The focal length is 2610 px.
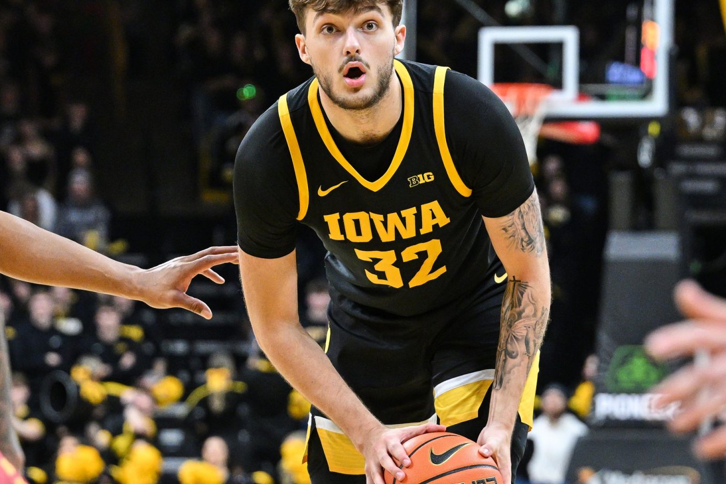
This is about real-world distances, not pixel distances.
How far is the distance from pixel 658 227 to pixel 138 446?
5114mm

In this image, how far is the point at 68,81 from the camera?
35610 millimetres

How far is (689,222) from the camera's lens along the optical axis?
2563 centimetres

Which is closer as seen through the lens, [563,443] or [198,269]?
[198,269]

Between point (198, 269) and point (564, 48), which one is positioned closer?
point (198, 269)

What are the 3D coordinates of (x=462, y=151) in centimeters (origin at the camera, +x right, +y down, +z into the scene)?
(33, -30, 864)

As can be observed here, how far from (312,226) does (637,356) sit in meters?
13.5

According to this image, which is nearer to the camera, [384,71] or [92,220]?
[384,71]

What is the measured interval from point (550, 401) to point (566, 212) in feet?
16.4

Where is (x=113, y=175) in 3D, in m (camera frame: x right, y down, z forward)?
(-3.35, -0.89, 35.15)

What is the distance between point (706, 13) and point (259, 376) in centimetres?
1089

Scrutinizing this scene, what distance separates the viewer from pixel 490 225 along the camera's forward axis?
884 centimetres

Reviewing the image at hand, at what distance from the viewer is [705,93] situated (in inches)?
1248

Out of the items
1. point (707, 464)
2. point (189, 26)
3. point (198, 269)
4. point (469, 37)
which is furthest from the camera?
point (189, 26)

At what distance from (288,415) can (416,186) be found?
15573 mm

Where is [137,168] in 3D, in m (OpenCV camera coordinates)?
(-3.04, -0.99, 35.24)

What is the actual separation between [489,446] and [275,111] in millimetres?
1374

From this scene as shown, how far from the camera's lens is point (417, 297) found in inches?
361

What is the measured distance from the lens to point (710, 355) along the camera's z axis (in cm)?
429

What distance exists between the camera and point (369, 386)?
9.39m

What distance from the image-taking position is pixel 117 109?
35945mm

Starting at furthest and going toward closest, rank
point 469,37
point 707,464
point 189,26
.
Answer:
point 189,26, point 469,37, point 707,464

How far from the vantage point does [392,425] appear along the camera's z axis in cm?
945
